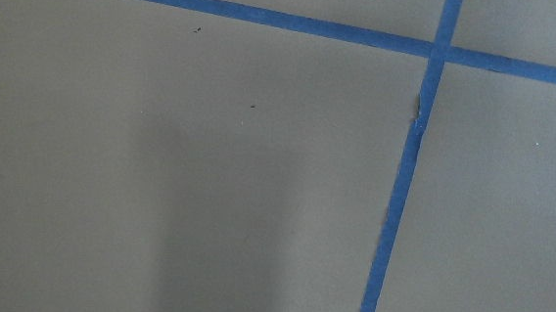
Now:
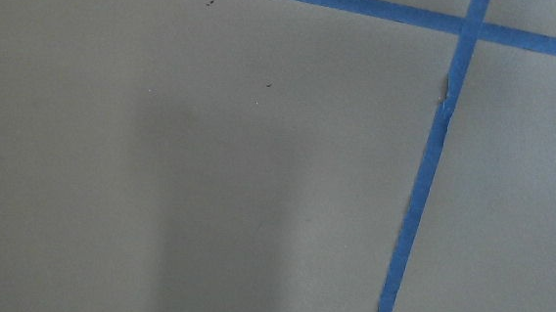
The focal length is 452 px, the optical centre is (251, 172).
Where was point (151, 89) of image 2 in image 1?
[142, 110]
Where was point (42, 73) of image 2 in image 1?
[40, 97]
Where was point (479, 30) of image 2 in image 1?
[446, 53]
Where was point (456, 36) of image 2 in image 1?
[426, 59]
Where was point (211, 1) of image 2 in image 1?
[199, 28]
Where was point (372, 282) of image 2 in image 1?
[354, 290]
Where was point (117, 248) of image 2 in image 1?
[112, 262]
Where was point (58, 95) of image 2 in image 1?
[55, 117]
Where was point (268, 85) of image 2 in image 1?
[253, 106]
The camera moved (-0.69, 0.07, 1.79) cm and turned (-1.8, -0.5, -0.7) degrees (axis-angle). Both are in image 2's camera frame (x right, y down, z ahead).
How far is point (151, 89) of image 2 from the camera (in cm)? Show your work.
In image 1: (142, 110)
Lens distortion: small
Corrected for the turn = (142, 110) rotated by (1.8, 0.5, 0.7) degrees = (146, 94)
Shift in x = 146 - 151 = -5 px, too small to triangulate
Depth ~ 30.6 cm
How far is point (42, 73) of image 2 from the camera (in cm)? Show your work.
In image 1: (40, 97)
Lens distortion: small
Corrected for the turn = (40, 97) rotated by (1.8, 0.5, 0.7) degrees = (45, 80)
Shift in y = 80 - 73 = 7 px, too small to triangulate
Depth ~ 31.7 cm
